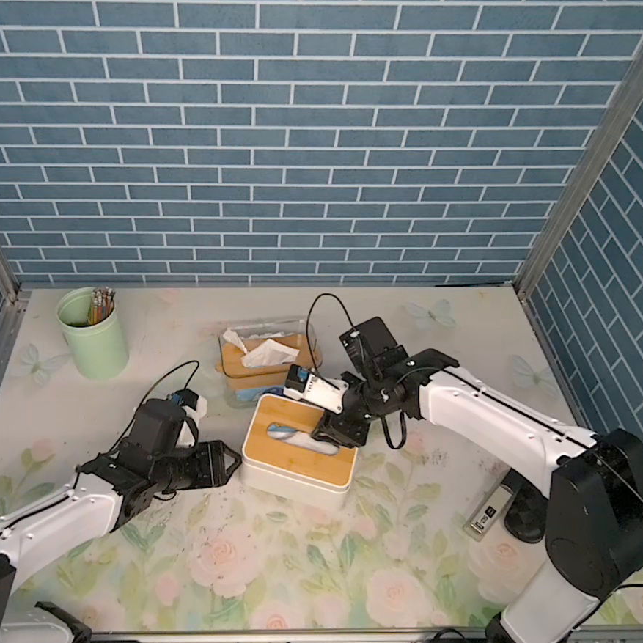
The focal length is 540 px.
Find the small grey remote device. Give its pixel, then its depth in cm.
(482, 521), 86.0 cm
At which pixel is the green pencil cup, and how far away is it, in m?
(99, 349), 0.983 m
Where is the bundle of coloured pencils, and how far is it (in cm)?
(102, 300), 96.0 cm
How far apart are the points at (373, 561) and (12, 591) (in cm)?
58.1
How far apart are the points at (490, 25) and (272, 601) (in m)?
0.95
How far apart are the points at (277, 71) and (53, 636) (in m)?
0.87
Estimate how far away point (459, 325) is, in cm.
117.2
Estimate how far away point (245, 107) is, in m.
0.94
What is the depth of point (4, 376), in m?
1.08
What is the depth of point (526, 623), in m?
0.62
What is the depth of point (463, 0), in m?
0.81
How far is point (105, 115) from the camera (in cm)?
95.4
